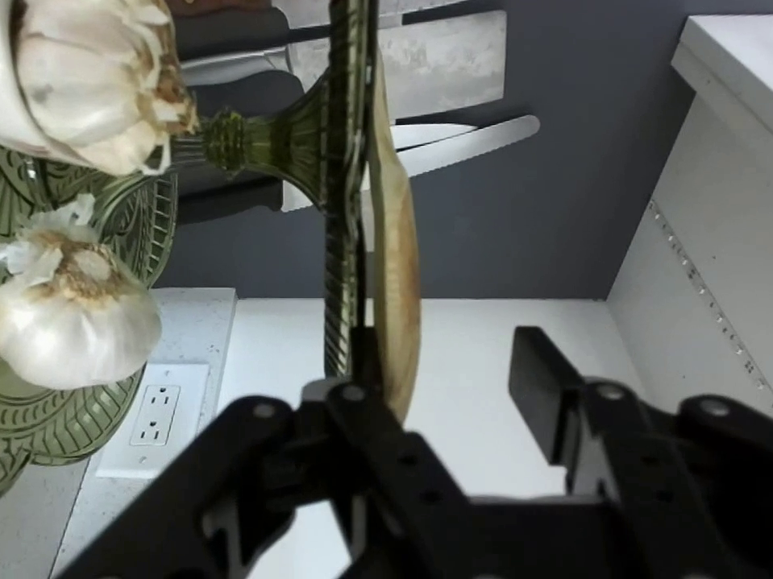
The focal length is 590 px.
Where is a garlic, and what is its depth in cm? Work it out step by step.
Pixel: (70, 324)
Endpoints: (17, 233), (106, 382)
Span in the image = sqrt((106 - 17)**2 + (382 - 233)**2) = 174 px
Real span ~ 5.4 cm
Depth = focal length * real span / span in the image = 590 * 5.4 / 174 = 18.3 cm
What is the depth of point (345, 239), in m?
0.16
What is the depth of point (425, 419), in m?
0.58
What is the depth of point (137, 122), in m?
0.16
